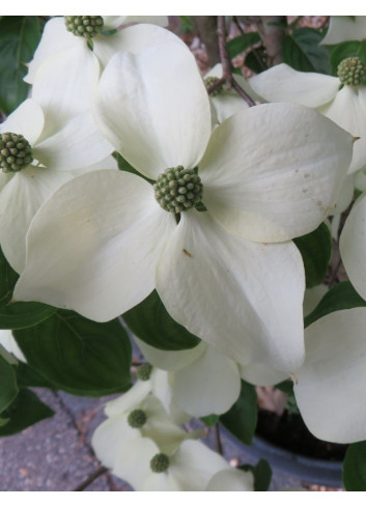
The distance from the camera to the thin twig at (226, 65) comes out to 8 inches.
